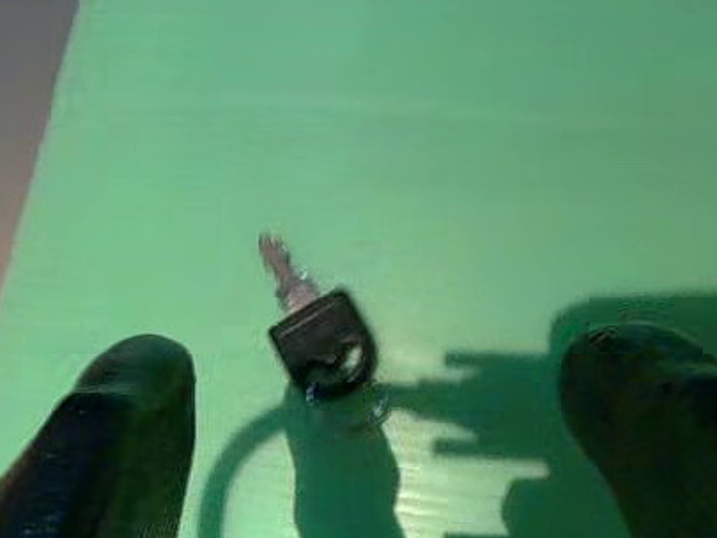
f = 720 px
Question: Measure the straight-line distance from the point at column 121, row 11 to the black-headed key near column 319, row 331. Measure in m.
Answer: 0.110

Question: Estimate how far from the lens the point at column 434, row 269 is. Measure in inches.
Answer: 6.1

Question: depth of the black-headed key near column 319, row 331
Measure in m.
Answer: 0.151

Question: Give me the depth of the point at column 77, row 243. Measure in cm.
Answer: 17.3

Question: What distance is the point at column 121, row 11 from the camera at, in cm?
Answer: 19.7

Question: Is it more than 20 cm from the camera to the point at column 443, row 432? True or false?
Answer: False

